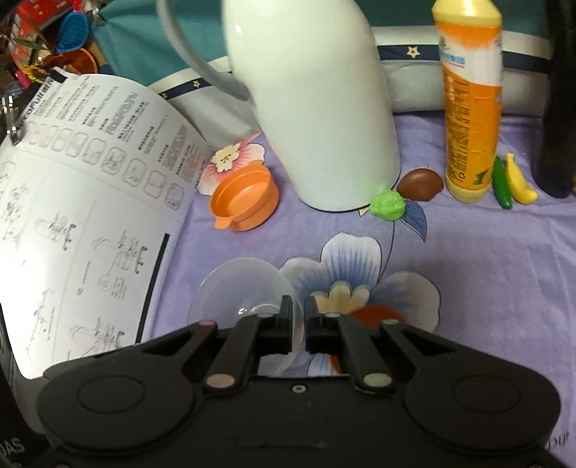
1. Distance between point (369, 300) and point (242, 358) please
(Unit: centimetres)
19.2 centimetres.
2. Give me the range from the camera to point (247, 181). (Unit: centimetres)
37.8 centimetres.
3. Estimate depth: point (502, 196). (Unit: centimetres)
22.2 centimetres.
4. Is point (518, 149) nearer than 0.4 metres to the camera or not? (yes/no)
Yes.
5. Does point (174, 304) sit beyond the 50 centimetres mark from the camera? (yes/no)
No.
